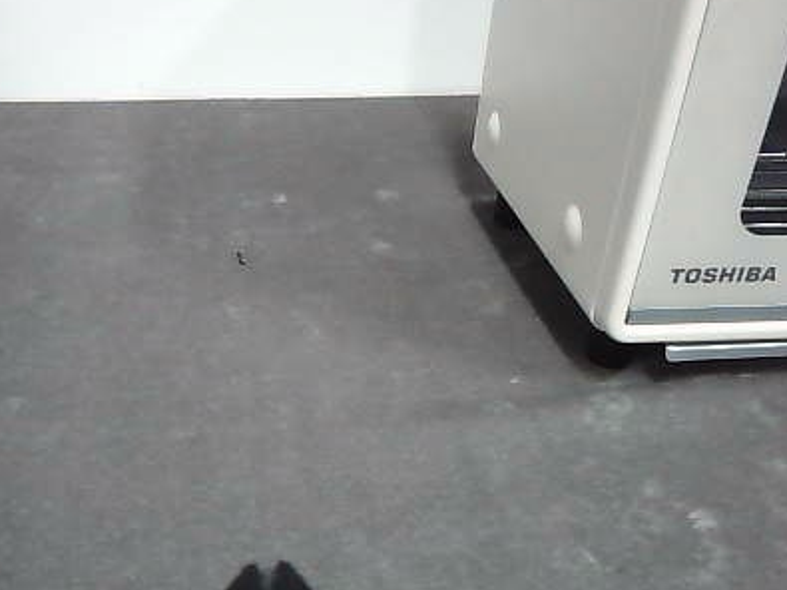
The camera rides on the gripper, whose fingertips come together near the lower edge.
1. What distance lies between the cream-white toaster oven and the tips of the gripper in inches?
About 10.3 inches.
